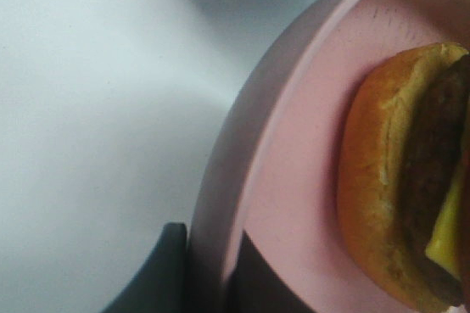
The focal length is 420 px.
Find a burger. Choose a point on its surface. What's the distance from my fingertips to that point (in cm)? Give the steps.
Where the fingertips would meet: at (199, 252), depth ≈ 12.0 cm
Burger: at (403, 194), depth ≈ 13.5 cm
Forward = object depth - fingertip depth = 13.5 - 12.0 = 1.5 cm
Right of the fingertips ≈ 6.5 cm
Down from the fingertips ≈ -1.5 cm
Total distance = sqrt(forward^2 + right^2 + down^2) = sqrt(1.5^2 + 6.5^2 + (-1.5)^2) = 6.8 cm
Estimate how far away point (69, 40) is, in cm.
24.3
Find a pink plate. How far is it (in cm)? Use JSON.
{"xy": [269, 183], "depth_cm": 13.2}
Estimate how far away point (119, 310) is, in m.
0.074
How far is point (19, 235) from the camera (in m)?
0.235
